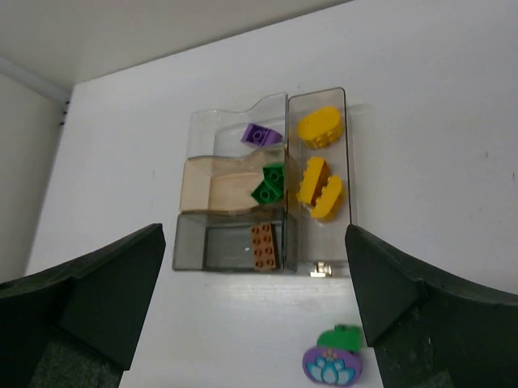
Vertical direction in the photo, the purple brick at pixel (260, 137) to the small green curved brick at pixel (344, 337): down.
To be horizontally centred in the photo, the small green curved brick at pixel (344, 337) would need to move left.
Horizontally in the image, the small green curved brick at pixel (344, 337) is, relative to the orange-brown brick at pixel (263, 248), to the right.
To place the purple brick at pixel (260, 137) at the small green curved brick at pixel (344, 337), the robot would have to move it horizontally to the right in the image.
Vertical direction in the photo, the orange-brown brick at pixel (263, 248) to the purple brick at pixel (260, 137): up.
